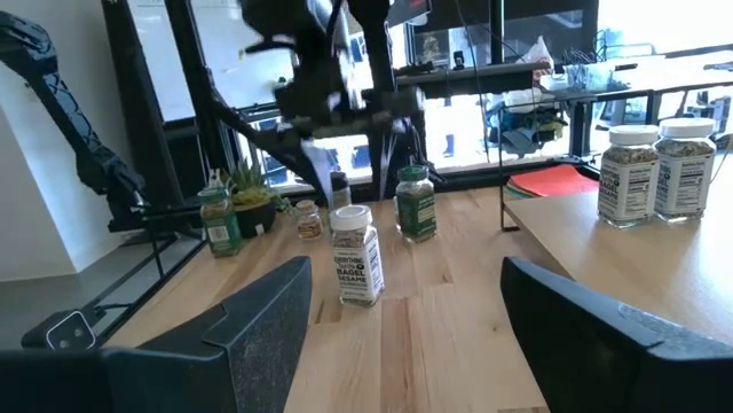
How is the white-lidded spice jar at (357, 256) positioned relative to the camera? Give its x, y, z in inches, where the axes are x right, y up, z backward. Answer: (-0.7, -2.0, -15.6)
